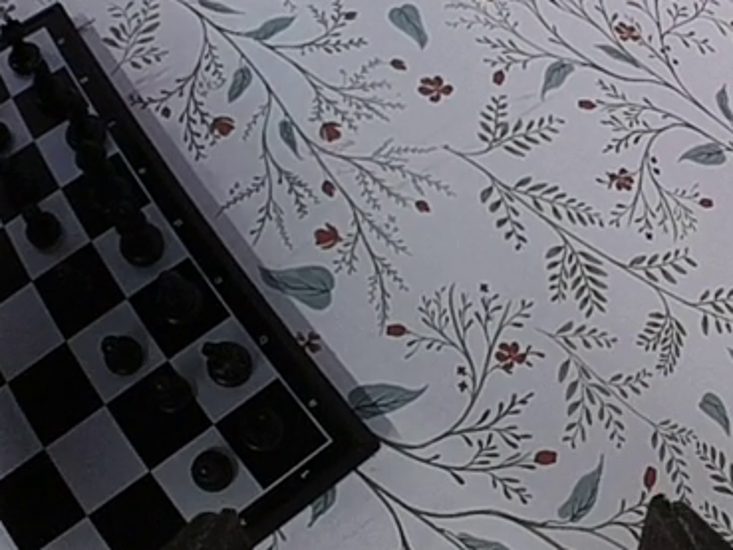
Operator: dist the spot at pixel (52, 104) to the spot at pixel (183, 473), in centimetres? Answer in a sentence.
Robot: The straight-line distance between the spot at pixel (52, 104) and the spot at pixel (183, 473) is 17.9 centimeters.
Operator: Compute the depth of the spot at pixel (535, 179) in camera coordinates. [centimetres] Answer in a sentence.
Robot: The spot at pixel (535, 179) appears at a camera distance of 32.2 centimeters.
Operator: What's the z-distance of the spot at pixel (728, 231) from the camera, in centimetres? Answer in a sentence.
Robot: The spot at pixel (728, 231) appears at a camera distance of 32.0 centimeters.
